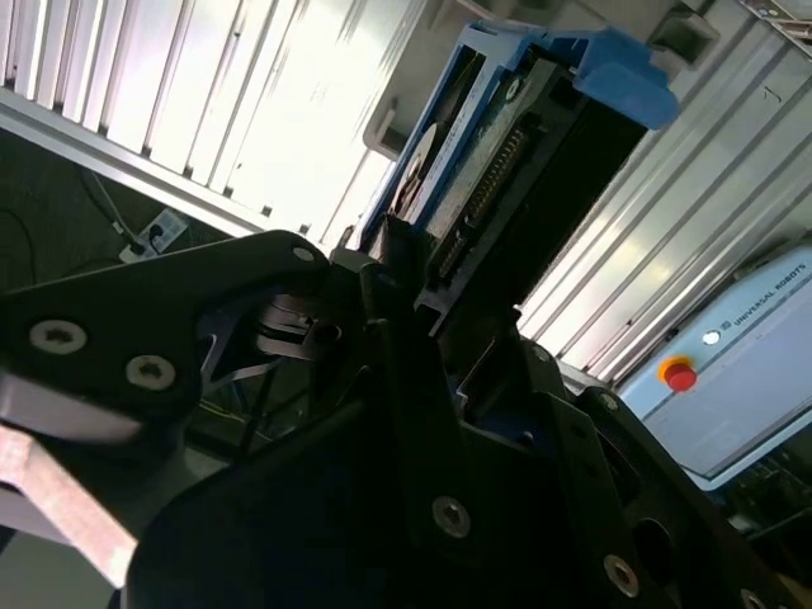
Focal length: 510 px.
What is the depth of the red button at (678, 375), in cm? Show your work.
Physical size ≈ 3.0 cm
Endpoints: (669, 366), (690, 387)
Size in the image = √((690 - 669)² + (387 - 366)²) = 30 px
Distance = focal length × physical size / size in the image = 510 × 3.0 / 30 = 51.0 cm
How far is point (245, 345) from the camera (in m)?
0.10
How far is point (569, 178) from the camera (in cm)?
10.8
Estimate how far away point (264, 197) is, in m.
0.49
